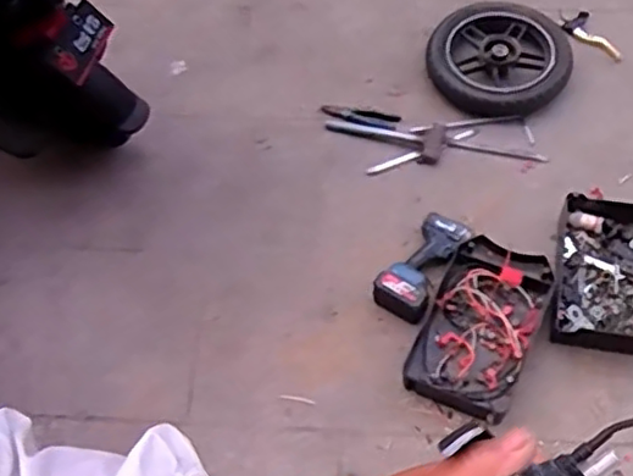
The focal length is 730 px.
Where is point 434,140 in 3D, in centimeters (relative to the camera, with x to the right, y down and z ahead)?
(27.6, -22.4, 171.2)

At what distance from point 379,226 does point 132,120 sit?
56.5 centimetres

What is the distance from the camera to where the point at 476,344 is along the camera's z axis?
56.64 inches

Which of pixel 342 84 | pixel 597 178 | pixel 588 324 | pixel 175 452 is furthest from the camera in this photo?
pixel 342 84

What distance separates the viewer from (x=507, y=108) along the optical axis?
5.684 ft

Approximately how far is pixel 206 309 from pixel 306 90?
62.0cm

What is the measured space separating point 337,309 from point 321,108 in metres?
0.547

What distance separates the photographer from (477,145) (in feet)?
5.563

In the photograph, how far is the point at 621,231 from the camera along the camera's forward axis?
59.68 inches

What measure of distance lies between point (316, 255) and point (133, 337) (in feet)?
1.332

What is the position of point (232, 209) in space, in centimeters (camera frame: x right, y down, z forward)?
(-18.3, -6.1, 160.9)

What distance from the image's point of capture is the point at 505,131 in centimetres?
170.7

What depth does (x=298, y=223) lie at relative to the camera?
1.562 m

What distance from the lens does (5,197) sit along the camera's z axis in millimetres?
1636

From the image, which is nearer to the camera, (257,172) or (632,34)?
(257,172)

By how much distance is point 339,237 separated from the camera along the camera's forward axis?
1544 mm

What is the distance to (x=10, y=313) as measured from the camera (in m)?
1.478

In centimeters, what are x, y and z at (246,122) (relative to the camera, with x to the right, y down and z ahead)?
(-16.3, -27.0, 175.0)

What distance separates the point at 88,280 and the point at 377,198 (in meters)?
0.640

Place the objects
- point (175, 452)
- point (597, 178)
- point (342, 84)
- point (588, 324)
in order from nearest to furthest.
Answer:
1. point (175, 452)
2. point (588, 324)
3. point (597, 178)
4. point (342, 84)

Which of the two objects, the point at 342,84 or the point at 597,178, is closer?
the point at 597,178

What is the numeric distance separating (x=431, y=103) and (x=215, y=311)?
28.73 inches

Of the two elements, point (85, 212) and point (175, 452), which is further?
point (85, 212)
